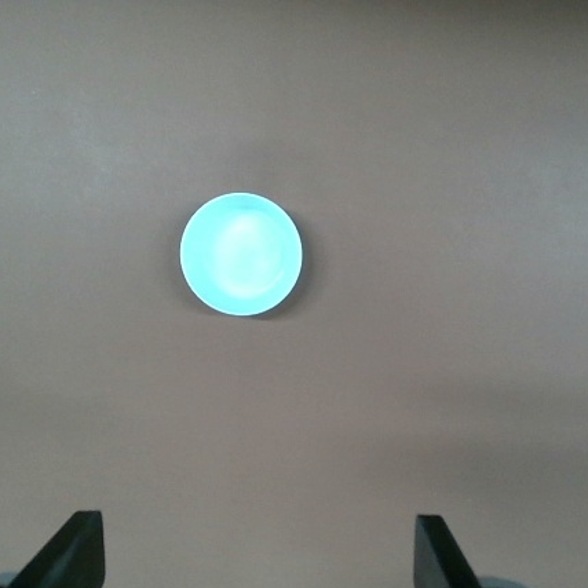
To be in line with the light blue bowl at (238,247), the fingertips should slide 1.9 in left.
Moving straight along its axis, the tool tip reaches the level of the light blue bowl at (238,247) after 16.1 in.
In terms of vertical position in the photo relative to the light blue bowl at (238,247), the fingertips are further down.
